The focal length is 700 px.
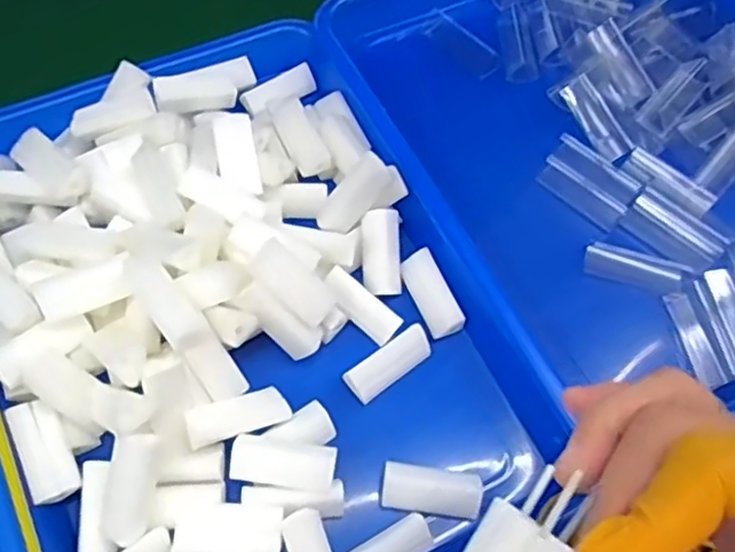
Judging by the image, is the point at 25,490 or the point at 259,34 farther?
the point at 259,34

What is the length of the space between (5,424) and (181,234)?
0.378ft

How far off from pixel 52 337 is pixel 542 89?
0.32 metres

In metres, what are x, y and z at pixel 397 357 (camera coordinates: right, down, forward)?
(0.015, 0.042, 0.355)

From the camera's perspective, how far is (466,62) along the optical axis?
1.466 feet

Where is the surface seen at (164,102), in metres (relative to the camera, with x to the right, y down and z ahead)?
(-0.116, -0.099, 0.400)

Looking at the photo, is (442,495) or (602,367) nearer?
(442,495)

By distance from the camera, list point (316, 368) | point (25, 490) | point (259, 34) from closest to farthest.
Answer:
point (25, 490) < point (316, 368) < point (259, 34)

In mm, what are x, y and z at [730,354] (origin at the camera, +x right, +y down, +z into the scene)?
(191, 41, 367)

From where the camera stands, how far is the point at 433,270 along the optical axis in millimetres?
371

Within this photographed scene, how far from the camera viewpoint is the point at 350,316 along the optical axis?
0.36m

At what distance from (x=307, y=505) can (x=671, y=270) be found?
0.770 feet

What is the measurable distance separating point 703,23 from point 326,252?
0.30 m

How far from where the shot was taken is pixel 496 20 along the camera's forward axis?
1.526 ft

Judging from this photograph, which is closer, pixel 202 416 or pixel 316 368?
pixel 202 416

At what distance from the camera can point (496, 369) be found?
362 millimetres

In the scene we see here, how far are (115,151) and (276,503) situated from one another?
201 mm

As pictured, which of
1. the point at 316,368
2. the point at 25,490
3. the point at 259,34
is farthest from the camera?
the point at 259,34

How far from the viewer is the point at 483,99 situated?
434 millimetres

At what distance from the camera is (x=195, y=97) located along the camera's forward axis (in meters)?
0.41

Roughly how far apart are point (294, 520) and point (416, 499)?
5.9 centimetres

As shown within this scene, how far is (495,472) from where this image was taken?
342mm

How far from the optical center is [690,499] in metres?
0.17
